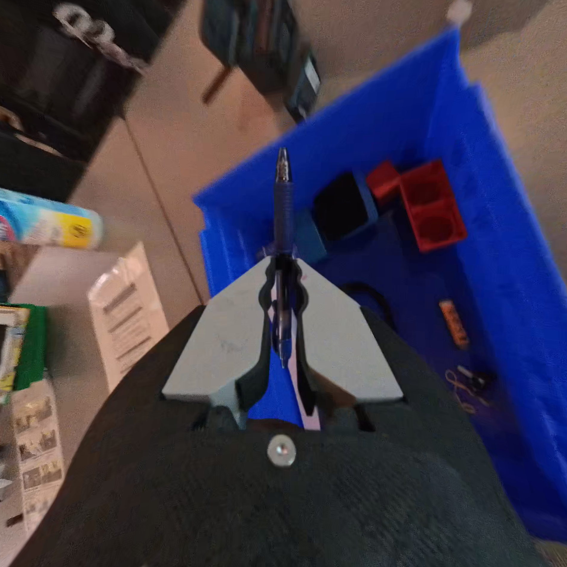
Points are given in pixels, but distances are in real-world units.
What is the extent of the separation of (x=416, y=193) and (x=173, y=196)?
353 millimetres

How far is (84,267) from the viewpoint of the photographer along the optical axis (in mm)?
528

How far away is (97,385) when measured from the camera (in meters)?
0.498

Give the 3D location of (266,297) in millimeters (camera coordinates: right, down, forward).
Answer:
(-8, 6, 110)

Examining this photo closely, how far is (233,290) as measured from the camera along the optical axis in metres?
0.103

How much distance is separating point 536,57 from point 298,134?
199 millimetres

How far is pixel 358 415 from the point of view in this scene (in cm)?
6.1

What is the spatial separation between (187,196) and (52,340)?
55.8 centimetres

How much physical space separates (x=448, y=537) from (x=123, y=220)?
0.560 metres

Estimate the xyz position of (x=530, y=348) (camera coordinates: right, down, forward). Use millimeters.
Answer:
(145, 38, 141)

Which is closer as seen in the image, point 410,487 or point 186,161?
point 410,487

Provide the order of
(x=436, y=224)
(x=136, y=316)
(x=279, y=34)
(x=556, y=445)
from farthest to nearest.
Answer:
(x=136, y=316), (x=279, y=34), (x=436, y=224), (x=556, y=445)

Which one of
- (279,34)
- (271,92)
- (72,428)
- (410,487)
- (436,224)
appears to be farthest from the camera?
(72,428)

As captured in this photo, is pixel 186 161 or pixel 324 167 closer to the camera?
pixel 324 167

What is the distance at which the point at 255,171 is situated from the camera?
0.663 ft

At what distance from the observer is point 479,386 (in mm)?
187

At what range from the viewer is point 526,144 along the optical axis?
189mm

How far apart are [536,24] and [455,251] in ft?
0.599

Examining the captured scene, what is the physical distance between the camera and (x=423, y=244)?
202 millimetres

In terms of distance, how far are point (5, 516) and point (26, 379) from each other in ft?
1.842

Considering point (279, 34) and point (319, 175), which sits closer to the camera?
point (319, 175)

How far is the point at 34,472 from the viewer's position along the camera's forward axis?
0.640 meters

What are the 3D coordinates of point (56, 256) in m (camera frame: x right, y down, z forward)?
(-0.563, -0.070, 0.598)
